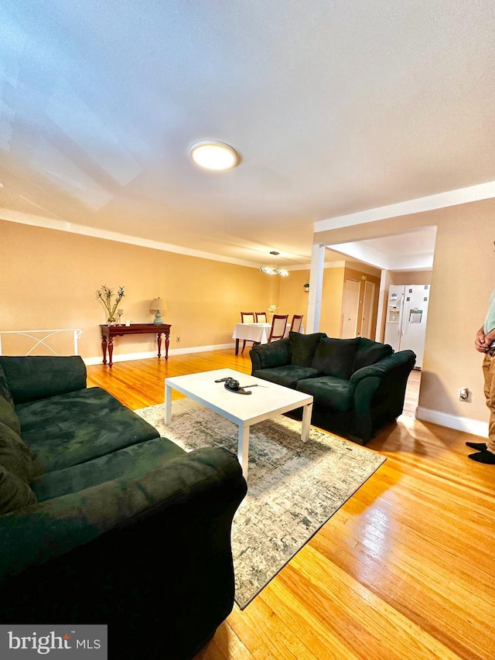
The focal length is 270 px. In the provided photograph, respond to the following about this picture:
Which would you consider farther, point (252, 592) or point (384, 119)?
point (384, 119)

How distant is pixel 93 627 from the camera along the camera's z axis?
2.17 ft

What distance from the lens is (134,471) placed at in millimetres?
1228

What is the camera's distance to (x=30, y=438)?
4.90 ft

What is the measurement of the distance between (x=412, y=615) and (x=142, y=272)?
226 inches

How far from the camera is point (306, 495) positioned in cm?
174

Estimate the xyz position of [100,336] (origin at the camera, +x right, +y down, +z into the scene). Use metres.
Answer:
(-2.75, 0.12, 5.11)

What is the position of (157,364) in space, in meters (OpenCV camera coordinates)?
(-1.72, 0.65, 5.21)

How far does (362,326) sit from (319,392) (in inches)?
227

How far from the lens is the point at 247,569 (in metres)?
1.25

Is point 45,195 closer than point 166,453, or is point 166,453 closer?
point 166,453

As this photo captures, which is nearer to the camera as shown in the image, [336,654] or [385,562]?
[336,654]

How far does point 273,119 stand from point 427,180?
1.71 meters

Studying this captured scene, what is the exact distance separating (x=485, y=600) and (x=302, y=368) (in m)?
2.33

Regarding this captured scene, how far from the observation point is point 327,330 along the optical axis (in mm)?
7199

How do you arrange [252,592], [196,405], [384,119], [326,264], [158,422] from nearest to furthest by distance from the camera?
[252,592] → [384,119] → [158,422] → [196,405] → [326,264]

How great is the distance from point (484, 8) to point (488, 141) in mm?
1119

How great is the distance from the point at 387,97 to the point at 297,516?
2.48 m

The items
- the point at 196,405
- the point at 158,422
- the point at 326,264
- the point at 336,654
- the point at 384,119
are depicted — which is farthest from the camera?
the point at 326,264

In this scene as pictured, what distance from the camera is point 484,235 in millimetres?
2604

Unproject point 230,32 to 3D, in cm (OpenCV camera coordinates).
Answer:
(-8, -137, 126)

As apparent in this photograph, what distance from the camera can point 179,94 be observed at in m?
1.63

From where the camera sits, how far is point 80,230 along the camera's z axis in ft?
15.3
